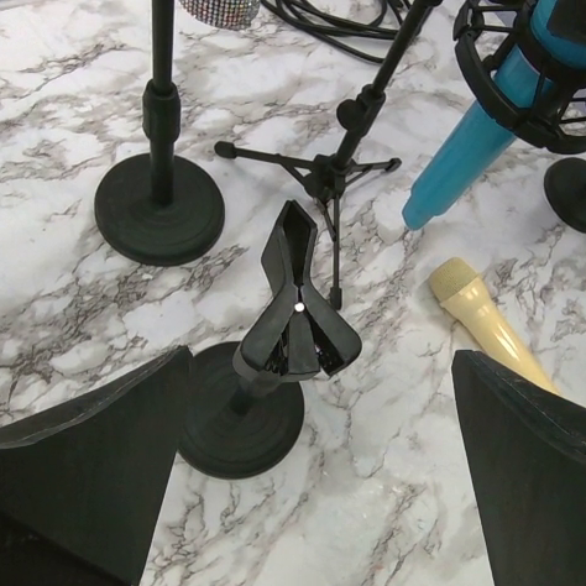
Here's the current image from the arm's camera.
If the left and right halves of the photo were swapped, would the part of the short stand at (158, 207) end up in the right half? Answer: Yes
Would a rule saying the gripper must be to the left of the microphone at (460, 291), in the camera's view, be satisfied? Answer: Yes
